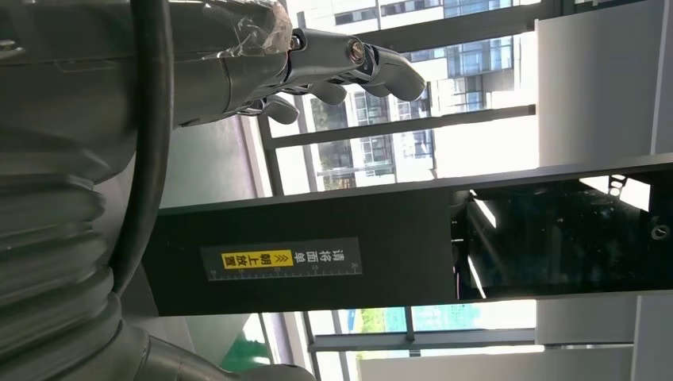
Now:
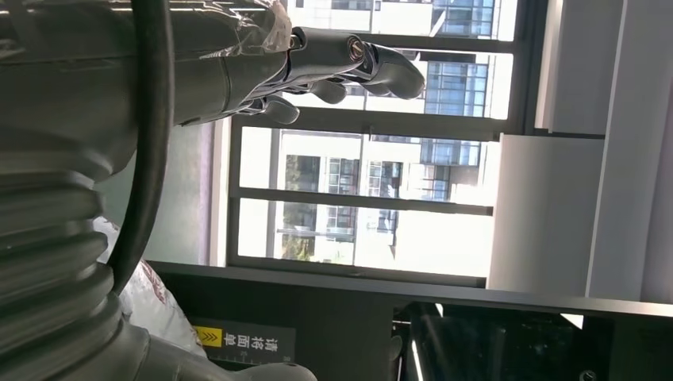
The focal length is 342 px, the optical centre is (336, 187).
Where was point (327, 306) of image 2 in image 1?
[381, 211]
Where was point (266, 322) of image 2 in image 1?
[327, 236]
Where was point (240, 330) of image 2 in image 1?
[306, 248]
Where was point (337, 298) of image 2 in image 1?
[390, 201]
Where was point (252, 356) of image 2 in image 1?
[323, 268]
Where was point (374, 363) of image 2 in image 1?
[437, 255]
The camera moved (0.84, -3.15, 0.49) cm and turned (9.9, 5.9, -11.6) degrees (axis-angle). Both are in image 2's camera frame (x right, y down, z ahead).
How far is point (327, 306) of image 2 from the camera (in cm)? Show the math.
In image 1: (381, 211)
Lens distortion: small
Corrected for the turn = (381, 211) rotated by (-9.9, -5.9, 11.6) degrees = (335, 276)
Shift in y = 276 - 306 = -30 px
Pixels from centre = 276 - 187 = 89 px
Depth = (focal length * move down - pixels from centre * move ahead) / shift = (342 * (-3.15) - 89 * 0.49) / (-30) = (-1077.3 - 43.61) / (-30) = -1120.91 / (-30) = 37.4 cm
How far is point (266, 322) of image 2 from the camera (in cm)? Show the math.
In image 1: (327, 236)
Lens distortion: small
Corrected for the turn = (327, 236) rotated by (-9.9, -5.9, 11.6) degrees = (274, 292)
Shift in y = 292 - 322 = -30 px
Pixels from centre = 292 - 187 = 105 px
Depth = (focal length * move down - pixels from centre * move ahead) / shift = (342 * (-3.15) - 105 * 0.49) / (-30) = (-1077.3 - 51.45) / (-30) = -1128.75 / (-30) = 37.6 cm
